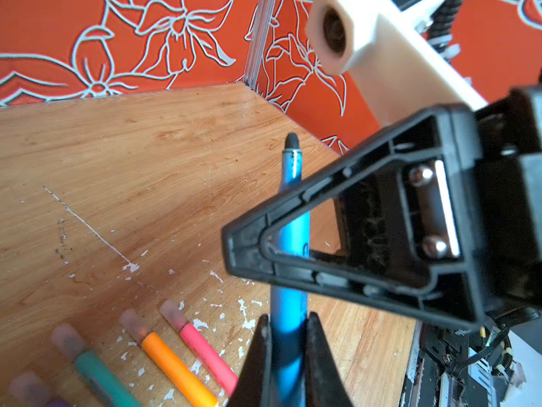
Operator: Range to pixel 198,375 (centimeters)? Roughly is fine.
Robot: I'd estimate 25 centimeters.
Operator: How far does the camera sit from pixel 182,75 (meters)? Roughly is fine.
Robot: Depth: 0.63 meters.
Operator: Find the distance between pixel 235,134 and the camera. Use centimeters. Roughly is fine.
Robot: About 55 centimeters from the camera.
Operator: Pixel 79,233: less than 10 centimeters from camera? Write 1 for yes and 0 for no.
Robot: 0
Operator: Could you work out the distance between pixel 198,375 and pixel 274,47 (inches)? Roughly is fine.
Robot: ~32 inches
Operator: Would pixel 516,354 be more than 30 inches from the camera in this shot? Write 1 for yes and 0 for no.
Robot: 0
